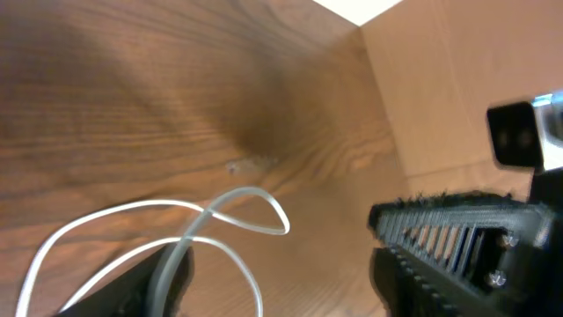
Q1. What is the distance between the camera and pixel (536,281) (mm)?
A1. Roughly 135 mm.

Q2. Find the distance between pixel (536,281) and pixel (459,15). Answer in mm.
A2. Roughly 651 mm.

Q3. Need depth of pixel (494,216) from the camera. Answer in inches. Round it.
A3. Roughly 5 in.

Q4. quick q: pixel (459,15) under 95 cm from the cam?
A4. Yes.

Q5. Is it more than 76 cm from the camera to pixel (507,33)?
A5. No.

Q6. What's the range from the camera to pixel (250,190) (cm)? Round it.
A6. Roughly 32 cm.

